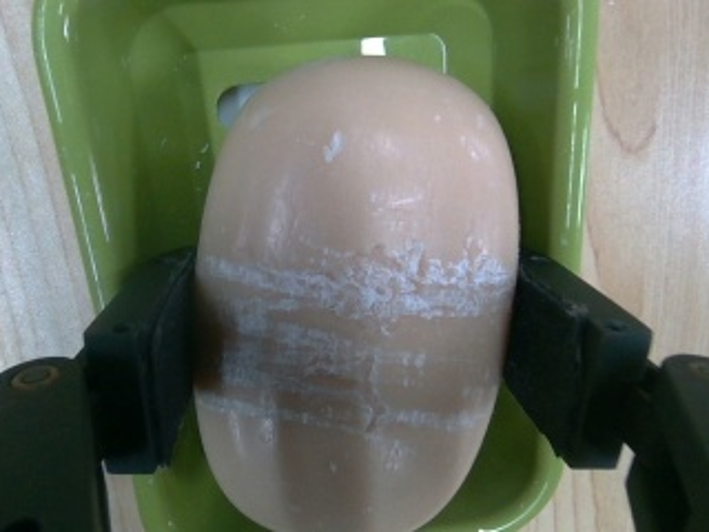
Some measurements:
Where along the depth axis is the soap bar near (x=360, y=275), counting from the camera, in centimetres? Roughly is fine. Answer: 6 centimetres.
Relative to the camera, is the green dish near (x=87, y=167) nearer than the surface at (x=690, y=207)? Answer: Yes.
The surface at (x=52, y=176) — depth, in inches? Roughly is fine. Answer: 4 inches.
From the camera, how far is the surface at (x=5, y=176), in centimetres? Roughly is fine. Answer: 11 centimetres.
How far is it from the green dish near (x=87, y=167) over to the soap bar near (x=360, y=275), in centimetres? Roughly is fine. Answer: 5 centimetres.
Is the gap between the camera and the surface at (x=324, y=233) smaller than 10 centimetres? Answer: Yes.
